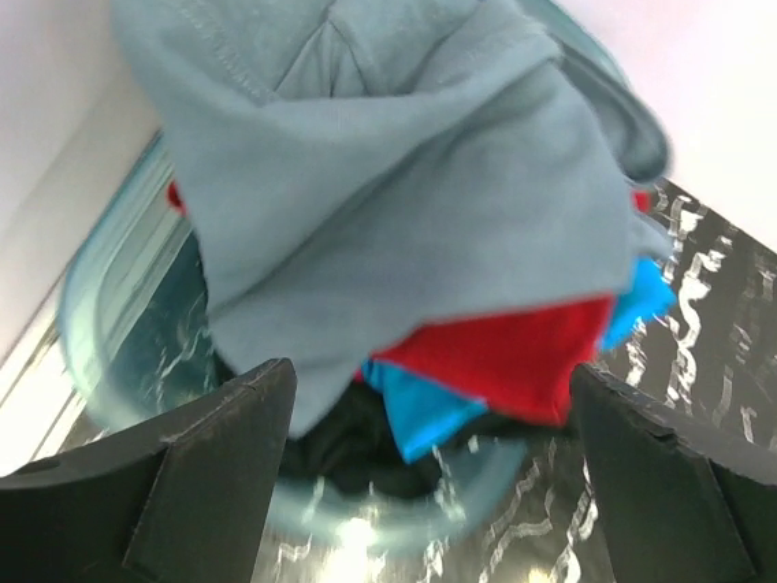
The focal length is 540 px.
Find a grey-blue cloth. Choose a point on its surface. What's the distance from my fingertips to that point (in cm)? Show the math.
Where the fingertips would meet: pixel (432, 379), depth ≈ 14.9 cm
Grey-blue cloth: pixel (390, 155), depth ≈ 22.4 cm
Ahead = object depth − fingertip depth = 22.4 − 14.9 = 7.5 cm
Right of the fingertips ≈ -1.9 cm
Down from the fingertips ≈ -8.4 cm
Straight-line distance = √(ahead² + right² + down²) = √(7.5² + (-1.9)² + (-8.4)²) = 11.4 cm
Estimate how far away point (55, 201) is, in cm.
27.8
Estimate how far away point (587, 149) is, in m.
0.24
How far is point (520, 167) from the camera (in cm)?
23.8
